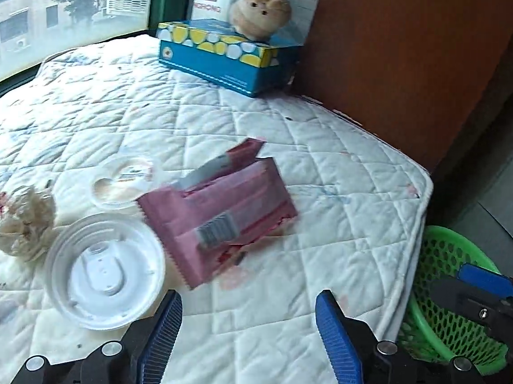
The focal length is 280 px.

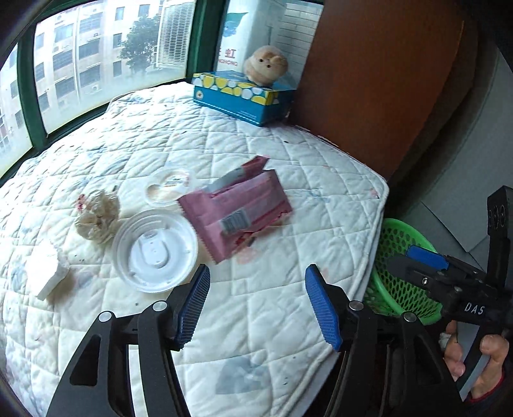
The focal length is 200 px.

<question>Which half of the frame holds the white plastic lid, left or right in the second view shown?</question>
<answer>left</answer>
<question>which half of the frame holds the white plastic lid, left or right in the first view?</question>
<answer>left</answer>
